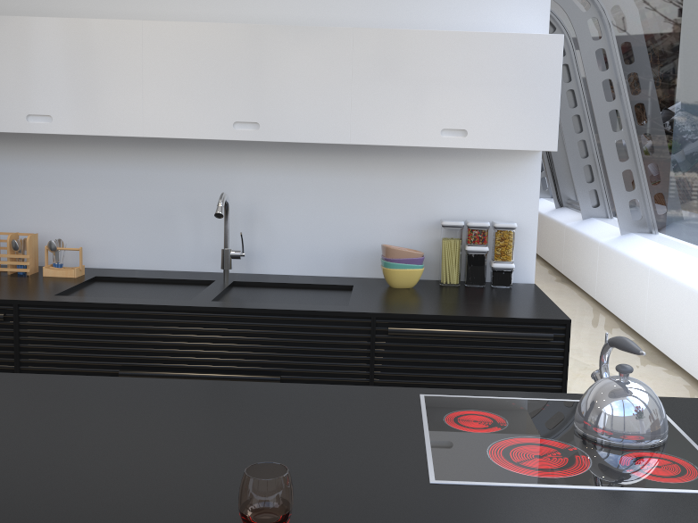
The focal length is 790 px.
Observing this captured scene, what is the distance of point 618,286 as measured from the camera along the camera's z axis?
697 centimetres

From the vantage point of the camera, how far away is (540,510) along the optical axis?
1.50m

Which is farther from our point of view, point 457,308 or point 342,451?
point 457,308

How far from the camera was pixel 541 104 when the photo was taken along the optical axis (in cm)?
348

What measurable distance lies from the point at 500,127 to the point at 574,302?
4.74 meters

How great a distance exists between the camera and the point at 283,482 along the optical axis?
1384 mm

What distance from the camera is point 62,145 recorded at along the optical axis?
3.97 meters

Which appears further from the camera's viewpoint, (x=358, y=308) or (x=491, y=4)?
(x=491, y=4)

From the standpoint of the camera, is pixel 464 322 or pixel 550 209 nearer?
pixel 464 322

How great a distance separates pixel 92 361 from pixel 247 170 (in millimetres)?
1211

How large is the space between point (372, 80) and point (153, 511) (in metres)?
2.43

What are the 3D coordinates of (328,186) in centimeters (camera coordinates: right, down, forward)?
(-10, -37, 393)

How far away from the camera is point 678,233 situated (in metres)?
6.86

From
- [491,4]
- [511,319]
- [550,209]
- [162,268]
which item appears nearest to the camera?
[511,319]

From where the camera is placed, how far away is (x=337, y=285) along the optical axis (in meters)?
3.76

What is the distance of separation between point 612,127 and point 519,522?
7.27 meters

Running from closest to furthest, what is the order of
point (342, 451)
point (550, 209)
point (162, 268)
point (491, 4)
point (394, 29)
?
1. point (342, 451)
2. point (394, 29)
3. point (491, 4)
4. point (162, 268)
5. point (550, 209)

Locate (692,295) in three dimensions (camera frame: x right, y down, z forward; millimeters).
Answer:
(2307, 232, 5240)

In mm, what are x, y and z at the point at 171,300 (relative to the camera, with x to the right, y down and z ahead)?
(-730, 159, 3313)

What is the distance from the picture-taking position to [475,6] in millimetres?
3757

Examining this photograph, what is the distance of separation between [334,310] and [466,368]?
23.0 inches

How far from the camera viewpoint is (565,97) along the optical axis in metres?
8.93

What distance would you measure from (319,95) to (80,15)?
1.30 metres
